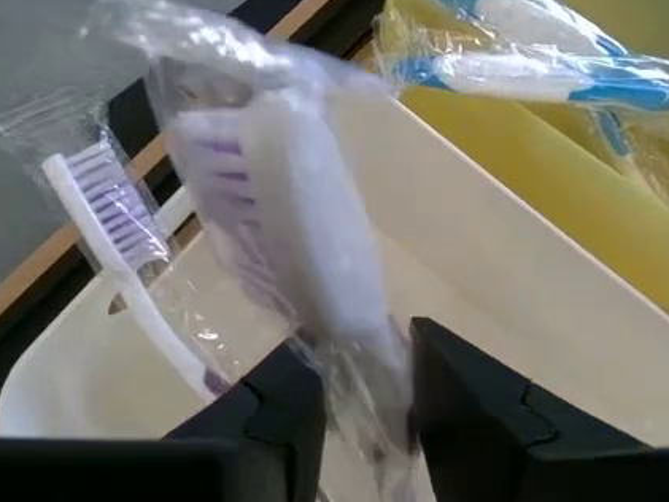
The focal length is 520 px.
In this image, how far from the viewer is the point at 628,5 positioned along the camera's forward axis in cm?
26.0

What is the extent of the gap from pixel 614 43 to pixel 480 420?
6.67 inches

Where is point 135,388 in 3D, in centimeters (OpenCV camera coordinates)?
(-7.3, 5.0, 18.6)

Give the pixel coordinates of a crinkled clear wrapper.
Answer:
[285,245]

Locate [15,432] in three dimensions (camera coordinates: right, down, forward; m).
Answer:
(-0.077, 0.044, 0.120)

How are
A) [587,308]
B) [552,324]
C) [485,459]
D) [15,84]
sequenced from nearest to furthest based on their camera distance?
[485,459], [587,308], [552,324], [15,84]

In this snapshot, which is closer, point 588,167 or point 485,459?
point 485,459

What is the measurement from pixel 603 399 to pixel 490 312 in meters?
0.05

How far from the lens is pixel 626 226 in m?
0.19

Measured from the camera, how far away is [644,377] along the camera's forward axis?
0.17 metres

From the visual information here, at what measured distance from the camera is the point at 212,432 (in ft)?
0.20

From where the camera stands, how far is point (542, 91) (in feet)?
0.55

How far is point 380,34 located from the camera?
0.595ft

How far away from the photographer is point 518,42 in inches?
6.62

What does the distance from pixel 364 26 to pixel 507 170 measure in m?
0.10

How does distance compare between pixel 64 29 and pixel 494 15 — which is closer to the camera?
pixel 494 15

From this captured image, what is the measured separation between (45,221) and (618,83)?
1.10 meters

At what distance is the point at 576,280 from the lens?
0.15m
